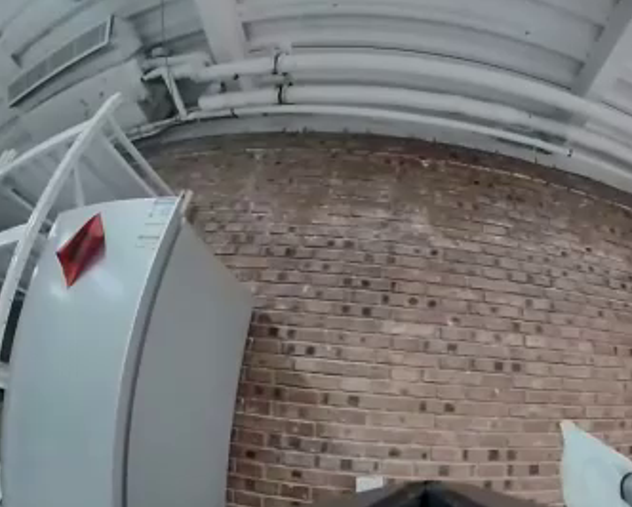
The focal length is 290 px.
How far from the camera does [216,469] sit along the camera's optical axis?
78.6 cm

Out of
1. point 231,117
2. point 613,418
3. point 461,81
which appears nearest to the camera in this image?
point 613,418

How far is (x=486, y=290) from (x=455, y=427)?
0.58 m

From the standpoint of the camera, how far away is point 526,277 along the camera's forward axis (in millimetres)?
1026

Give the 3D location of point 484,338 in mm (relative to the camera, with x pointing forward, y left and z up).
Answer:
(936, -634, -303)

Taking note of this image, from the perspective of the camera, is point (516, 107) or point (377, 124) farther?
point (377, 124)

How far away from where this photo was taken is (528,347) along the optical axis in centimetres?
87.2

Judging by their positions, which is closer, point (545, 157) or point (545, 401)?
point (545, 401)

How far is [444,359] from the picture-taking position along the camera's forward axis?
3.053 feet

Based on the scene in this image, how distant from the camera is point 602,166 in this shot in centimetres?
112.5

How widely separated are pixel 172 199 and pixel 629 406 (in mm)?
1787

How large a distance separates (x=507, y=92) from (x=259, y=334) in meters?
1.52

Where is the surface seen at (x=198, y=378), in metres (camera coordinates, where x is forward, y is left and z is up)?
(0.789, 0.349, -0.327)

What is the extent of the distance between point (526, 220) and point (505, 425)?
984 millimetres

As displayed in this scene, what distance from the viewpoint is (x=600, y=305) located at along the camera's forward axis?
0.88 m

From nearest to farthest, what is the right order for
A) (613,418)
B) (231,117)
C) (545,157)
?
(613,418), (545,157), (231,117)

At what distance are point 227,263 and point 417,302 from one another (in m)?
0.83

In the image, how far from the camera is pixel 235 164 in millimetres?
1665

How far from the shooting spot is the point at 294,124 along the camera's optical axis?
172.8cm

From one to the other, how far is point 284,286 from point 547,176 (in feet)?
4.90

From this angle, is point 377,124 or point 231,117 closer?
point 377,124

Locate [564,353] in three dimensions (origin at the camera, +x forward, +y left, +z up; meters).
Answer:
(0.819, -0.987, -0.353)

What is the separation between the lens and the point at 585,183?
1.25 m
